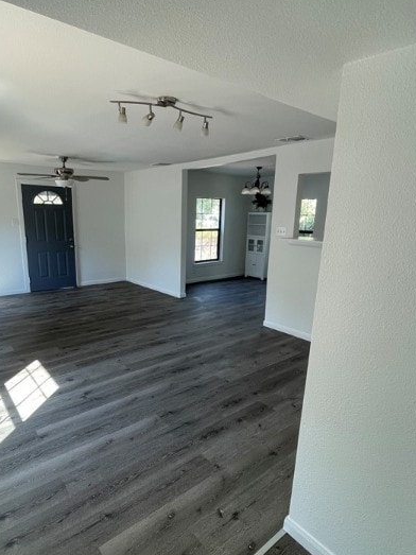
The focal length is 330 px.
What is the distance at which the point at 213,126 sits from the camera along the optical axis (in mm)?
3339

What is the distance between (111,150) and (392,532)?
15.3 feet

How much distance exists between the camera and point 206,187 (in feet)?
24.1

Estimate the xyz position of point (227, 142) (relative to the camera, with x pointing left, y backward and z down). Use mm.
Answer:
(-212, -4076, -1605)

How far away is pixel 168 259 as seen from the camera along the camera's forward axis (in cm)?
629

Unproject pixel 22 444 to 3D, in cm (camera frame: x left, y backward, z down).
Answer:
(130, -216, 117)

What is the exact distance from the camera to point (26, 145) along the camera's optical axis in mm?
4180

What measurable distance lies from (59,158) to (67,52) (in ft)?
12.4

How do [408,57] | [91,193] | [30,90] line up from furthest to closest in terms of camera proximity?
[91,193]
[30,90]
[408,57]

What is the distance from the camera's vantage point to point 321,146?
392 cm

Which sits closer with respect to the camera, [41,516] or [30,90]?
[41,516]

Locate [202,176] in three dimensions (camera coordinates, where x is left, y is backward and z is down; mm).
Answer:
(163, -7190, -2137)

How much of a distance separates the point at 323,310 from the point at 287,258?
3101 mm

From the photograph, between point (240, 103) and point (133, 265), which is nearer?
point (240, 103)

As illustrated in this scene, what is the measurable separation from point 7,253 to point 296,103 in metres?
5.81

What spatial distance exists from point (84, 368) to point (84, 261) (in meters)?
3.97

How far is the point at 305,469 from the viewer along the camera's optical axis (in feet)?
5.12

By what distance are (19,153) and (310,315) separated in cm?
467

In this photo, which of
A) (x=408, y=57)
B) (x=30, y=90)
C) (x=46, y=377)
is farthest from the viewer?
(x=46, y=377)

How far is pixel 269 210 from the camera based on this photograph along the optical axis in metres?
7.86

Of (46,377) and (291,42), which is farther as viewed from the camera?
(46,377)

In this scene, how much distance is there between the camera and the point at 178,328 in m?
4.56

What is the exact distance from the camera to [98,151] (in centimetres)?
455
